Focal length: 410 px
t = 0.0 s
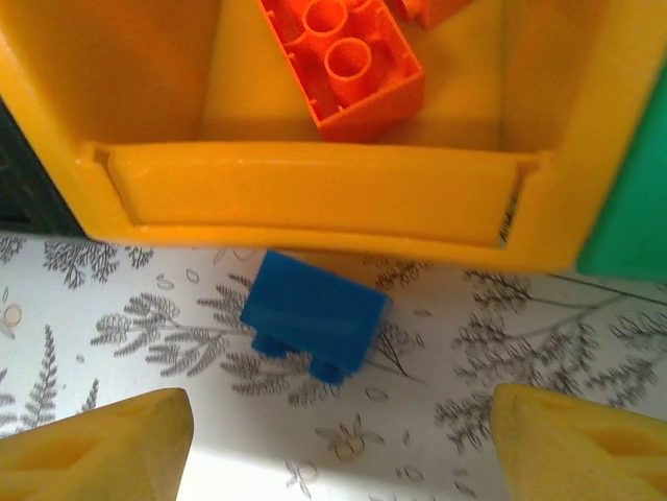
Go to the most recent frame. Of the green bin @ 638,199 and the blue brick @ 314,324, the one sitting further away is the blue brick.
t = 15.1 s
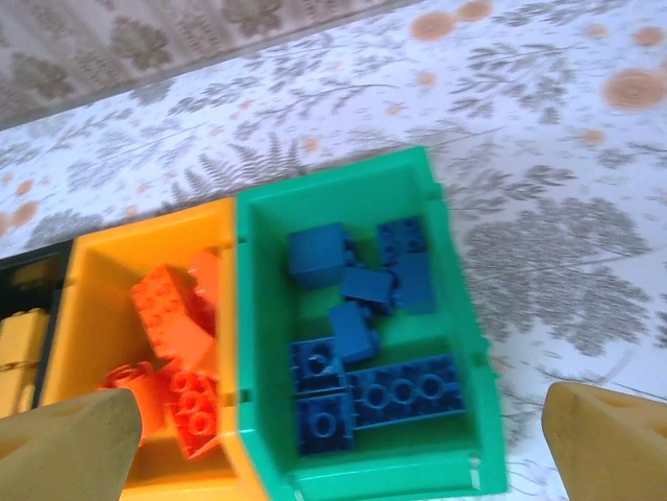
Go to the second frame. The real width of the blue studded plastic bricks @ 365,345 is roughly 0.022 m.
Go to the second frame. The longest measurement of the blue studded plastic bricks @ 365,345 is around 0.035 m.
